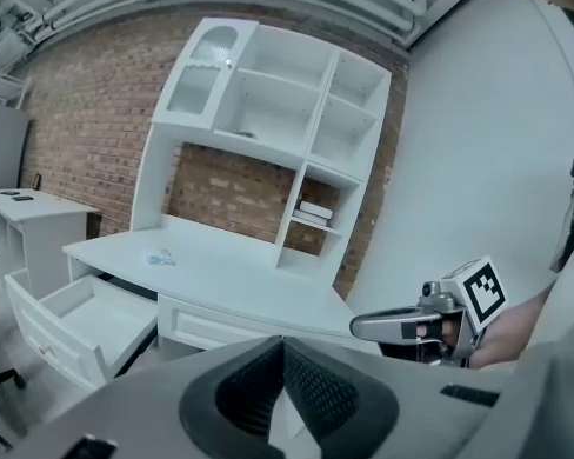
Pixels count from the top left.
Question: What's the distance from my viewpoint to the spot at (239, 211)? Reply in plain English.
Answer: The spot at (239, 211) sits 101.8 centimetres from the camera.

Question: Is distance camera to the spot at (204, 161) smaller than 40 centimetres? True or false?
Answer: False.

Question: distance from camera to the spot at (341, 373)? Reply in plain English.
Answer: The camera is separated from the spot at (341, 373) by 5.5 centimetres.

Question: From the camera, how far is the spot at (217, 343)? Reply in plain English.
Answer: The camera sees the spot at (217, 343) at a depth of 41.5 centimetres.

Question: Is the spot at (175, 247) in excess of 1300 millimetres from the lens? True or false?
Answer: False.

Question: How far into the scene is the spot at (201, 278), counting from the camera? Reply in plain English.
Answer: The distance between the lens and the spot at (201, 278) is 49.9 centimetres.

